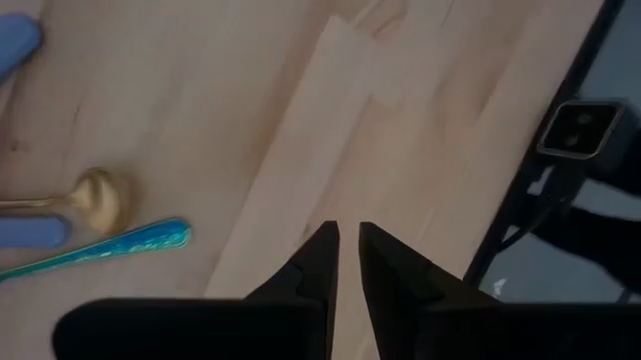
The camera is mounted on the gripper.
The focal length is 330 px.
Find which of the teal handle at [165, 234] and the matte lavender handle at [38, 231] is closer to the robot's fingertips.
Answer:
The teal handle.
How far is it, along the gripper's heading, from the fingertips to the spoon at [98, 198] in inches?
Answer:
~2.9 inches.
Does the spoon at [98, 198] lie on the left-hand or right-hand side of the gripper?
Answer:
Left.
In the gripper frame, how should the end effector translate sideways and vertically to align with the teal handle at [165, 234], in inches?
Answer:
Left by 4.3 inches, down by 1.8 inches.
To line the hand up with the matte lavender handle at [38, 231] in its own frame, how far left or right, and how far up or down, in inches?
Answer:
Left by 6.8 inches, down by 1.3 inches.
